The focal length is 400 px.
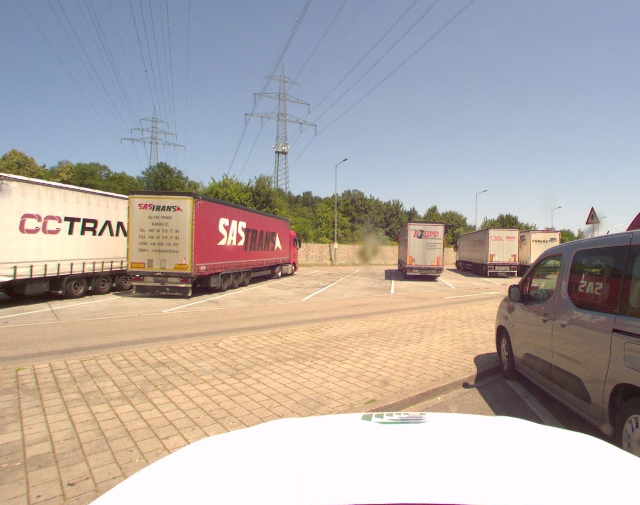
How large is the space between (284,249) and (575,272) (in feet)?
82.4

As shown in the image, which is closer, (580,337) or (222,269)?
(580,337)

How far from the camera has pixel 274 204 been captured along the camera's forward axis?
154 feet

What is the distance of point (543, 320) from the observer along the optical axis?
361cm

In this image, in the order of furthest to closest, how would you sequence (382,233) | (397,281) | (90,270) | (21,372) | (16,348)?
1. (382,233)
2. (397,281)
3. (90,270)
4. (16,348)
5. (21,372)

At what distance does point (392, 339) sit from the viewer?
688cm

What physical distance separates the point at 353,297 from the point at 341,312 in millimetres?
5337

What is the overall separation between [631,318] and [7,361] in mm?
8229

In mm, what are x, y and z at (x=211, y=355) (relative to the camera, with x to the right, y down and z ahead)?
(-1511, 1492, 6157)

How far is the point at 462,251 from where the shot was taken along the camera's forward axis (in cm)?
4178

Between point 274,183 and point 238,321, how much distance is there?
4096cm

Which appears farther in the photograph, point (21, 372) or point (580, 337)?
point (21, 372)

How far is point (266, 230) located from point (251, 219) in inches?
97.7

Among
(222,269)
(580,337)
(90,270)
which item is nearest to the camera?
(580,337)

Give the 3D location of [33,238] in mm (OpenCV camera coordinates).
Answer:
(-8964, -416, 14636)

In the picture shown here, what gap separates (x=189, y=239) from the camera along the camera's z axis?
15770 millimetres

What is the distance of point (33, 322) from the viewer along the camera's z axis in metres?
11.7

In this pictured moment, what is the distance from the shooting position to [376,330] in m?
7.73

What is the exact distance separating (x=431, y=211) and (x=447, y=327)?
63.4 m

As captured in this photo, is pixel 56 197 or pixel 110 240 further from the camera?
pixel 110 240

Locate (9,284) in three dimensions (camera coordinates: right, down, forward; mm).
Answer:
(-9535, 1031, 14475)

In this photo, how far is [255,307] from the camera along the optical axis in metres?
13.9

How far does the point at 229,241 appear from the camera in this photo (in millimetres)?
19234
